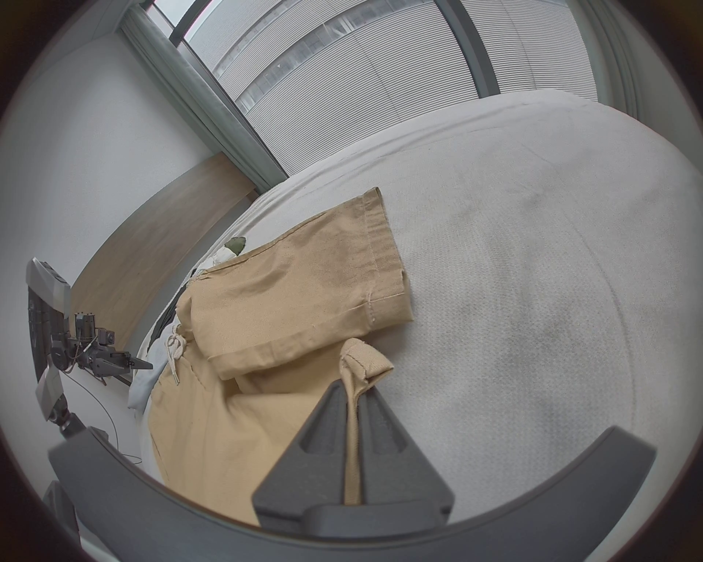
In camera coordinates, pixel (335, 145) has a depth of 103 centimetres.
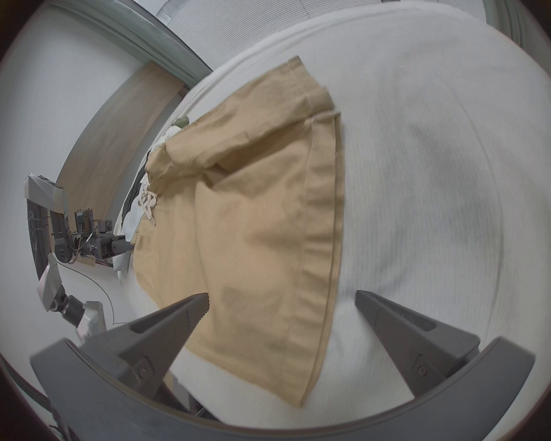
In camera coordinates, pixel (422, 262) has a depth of 6 centimetres.
